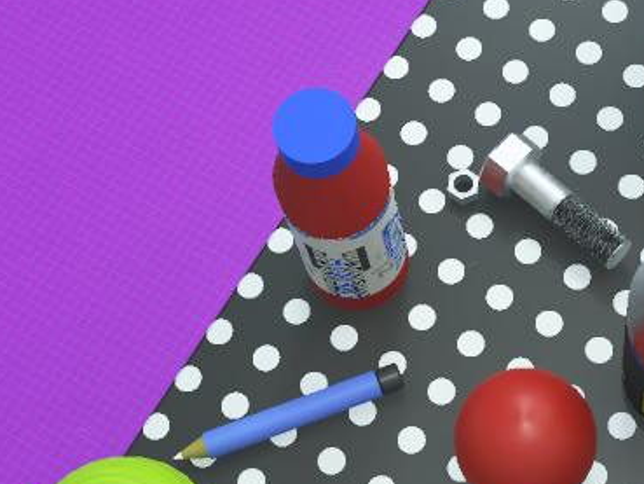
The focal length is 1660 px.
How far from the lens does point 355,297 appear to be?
2.287 ft

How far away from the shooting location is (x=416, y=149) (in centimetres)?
73.7

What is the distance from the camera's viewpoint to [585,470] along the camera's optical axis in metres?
0.636

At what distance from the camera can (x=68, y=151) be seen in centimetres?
145.6

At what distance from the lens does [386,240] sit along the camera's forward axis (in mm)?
663

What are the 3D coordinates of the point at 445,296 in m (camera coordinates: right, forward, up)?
(0.053, 0.708, -0.023)

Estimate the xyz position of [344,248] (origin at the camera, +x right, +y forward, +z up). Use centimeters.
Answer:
(0.9, 64.8, -0.3)

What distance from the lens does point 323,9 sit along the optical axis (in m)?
1.475

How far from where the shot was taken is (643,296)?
0.590m

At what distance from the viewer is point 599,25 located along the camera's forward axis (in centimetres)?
74.8

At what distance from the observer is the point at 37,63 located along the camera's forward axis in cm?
149.3
